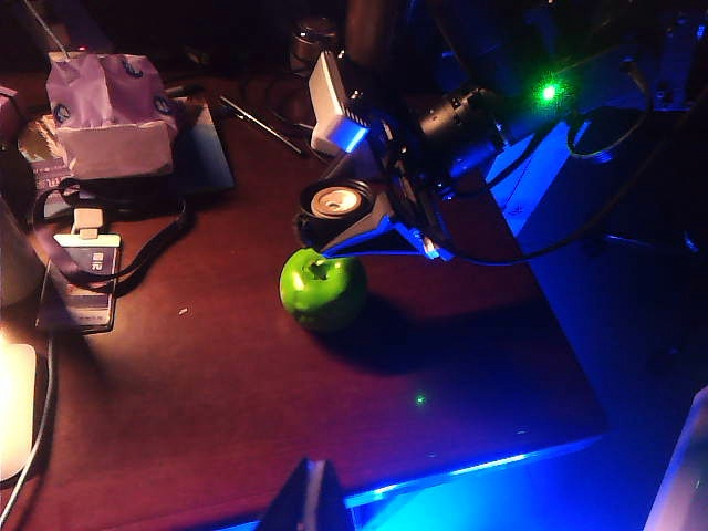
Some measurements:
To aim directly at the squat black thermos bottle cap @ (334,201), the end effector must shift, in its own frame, down.
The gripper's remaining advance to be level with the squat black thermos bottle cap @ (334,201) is 0.307 metres.
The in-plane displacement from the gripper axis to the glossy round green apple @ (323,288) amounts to 0.029 metres left and 0.150 metres down.
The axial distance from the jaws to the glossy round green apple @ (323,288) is 0.311 metres.
